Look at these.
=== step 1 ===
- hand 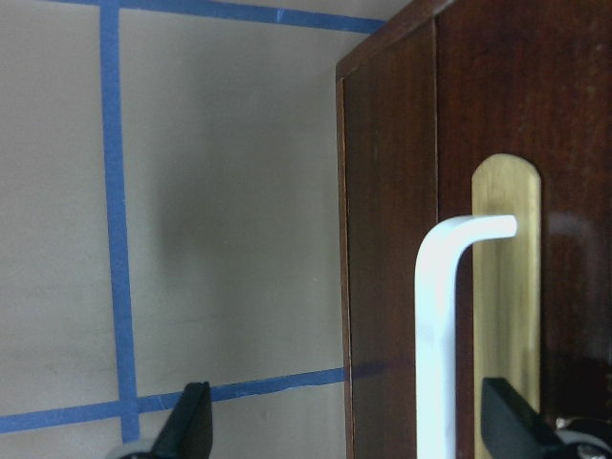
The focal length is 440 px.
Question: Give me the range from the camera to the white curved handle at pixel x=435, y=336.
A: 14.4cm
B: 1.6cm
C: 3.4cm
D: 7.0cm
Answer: A

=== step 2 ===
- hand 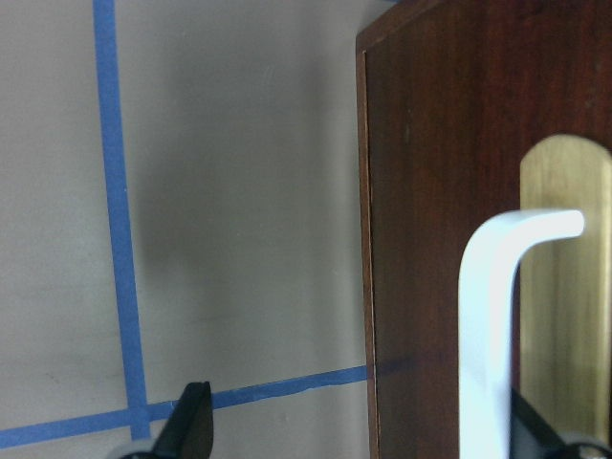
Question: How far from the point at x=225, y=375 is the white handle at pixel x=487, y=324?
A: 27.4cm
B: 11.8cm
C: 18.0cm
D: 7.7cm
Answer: C

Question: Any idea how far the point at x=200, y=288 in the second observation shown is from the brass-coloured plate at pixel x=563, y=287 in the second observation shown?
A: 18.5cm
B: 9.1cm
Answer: A

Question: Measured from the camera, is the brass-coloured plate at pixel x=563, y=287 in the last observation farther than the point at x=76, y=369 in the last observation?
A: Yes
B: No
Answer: B

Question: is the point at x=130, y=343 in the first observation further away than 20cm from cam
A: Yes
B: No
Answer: A

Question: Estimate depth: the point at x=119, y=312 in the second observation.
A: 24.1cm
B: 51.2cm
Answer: A

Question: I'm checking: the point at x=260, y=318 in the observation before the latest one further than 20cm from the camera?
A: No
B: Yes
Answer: B

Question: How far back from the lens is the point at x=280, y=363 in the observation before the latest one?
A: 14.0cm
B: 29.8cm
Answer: B

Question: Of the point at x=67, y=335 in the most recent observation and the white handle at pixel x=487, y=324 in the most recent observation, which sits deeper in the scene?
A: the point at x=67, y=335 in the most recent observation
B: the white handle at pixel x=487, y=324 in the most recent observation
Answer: A

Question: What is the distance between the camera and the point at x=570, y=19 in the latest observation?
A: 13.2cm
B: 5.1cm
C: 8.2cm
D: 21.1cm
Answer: A

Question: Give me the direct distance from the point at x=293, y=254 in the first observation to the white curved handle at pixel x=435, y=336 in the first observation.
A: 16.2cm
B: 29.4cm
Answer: A

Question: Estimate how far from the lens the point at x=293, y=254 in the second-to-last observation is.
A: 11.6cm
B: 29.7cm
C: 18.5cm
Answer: B

